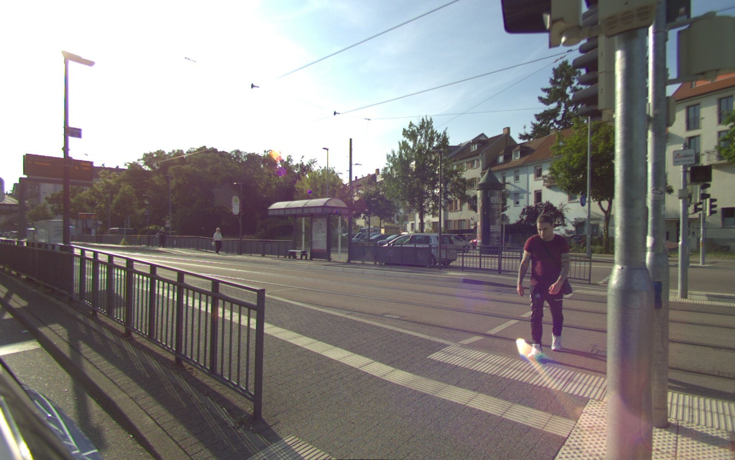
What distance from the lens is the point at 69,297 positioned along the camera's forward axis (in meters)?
7.01

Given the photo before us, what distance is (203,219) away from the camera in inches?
1921

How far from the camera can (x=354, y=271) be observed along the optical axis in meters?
14.2

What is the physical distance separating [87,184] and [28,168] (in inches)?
56.4

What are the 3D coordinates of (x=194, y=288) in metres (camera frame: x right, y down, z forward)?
(-3.44, 1.19, 7.87)

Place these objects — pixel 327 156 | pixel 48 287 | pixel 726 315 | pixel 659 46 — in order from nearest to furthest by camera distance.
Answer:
pixel 659 46
pixel 726 315
pixel 48 287
pixel 327 156

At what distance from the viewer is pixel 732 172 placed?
29.6 meters

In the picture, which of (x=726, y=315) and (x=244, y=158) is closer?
(x=726, y=315)

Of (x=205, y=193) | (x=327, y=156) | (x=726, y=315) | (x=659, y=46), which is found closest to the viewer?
(x=659, y=46)

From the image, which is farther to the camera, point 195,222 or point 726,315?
point 195,222

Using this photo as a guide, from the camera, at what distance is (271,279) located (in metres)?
12.3

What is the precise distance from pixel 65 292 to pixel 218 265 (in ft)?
39.0

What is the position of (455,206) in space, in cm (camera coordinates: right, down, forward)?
(1485, -336, 6034)

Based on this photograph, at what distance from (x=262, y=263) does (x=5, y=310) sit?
11415mm

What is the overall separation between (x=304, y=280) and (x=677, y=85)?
1085 cm

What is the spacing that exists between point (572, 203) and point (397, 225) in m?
41.1

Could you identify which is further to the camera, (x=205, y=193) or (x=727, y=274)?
(x=205, y=193)

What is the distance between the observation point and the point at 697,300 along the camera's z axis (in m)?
8.26

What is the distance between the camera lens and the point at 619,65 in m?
1.55

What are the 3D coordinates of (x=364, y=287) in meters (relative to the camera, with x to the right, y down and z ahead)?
(0.06, 1.59, 10.70)

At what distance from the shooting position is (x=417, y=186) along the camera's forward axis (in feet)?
164

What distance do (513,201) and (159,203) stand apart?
46889 mm

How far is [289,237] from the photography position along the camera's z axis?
3813 centimetres
